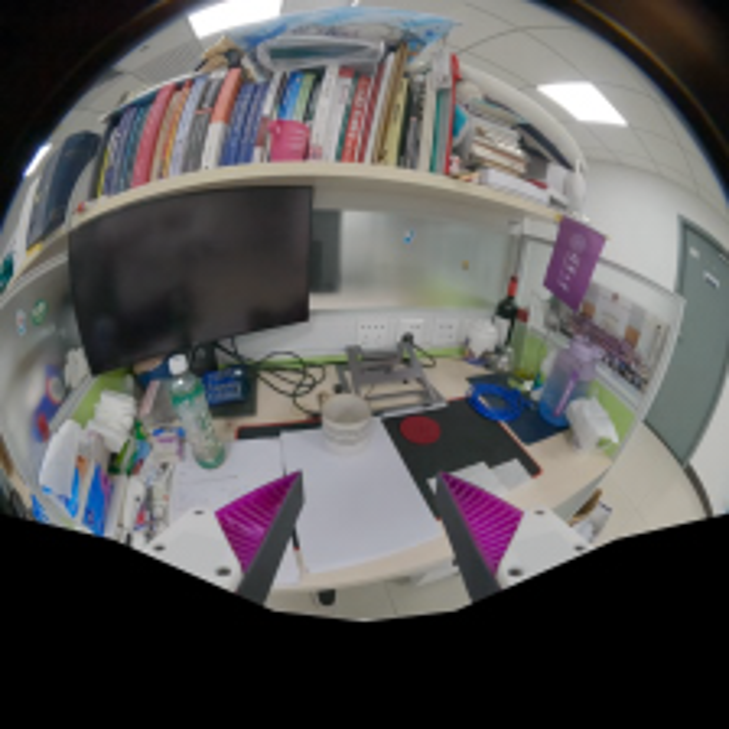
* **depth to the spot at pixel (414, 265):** 73.6 centimeters
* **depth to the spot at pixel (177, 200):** 36.7 centimeters
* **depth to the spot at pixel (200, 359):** 61.2 centimeters
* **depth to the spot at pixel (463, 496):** 12.2 centimeters
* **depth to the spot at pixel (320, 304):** 73.3 centimeters
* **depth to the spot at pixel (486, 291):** 83.1 centimeters
